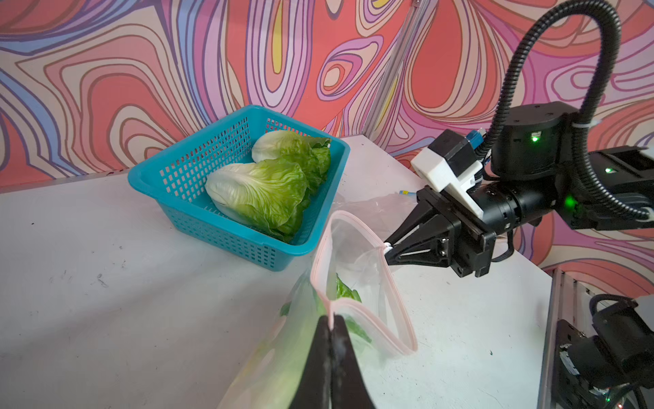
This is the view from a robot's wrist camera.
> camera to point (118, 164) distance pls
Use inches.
18 inches.
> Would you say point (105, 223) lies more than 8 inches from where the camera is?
Yep.
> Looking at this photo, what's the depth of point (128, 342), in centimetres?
26 centimetres.
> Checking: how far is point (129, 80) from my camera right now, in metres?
0.39 metres.
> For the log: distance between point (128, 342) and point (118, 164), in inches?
13 inches.
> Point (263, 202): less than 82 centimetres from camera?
Yep.
